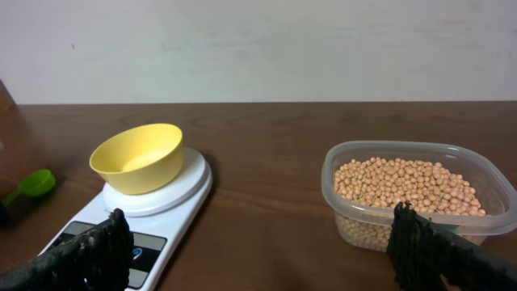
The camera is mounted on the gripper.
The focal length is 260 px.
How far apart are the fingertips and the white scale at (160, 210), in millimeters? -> 243 mm away.
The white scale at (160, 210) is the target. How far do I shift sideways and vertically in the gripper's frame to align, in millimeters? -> The in-plane displacement from the gripper axis to the white scale at (160, 210) amounts to 113 mm to the left and 127 mm down.
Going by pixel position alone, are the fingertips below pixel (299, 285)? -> No.
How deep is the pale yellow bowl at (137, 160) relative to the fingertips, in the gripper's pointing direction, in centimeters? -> 26 cm or so.
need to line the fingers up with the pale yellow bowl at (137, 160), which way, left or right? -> Left!
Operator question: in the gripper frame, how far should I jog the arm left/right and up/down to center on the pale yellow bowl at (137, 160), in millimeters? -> Move the gripper 174 mm to the left and 109 mm down.
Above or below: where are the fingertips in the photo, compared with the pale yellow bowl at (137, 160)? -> The fingertips appear below the pale yellow bowl at (137, 160) in the photo.
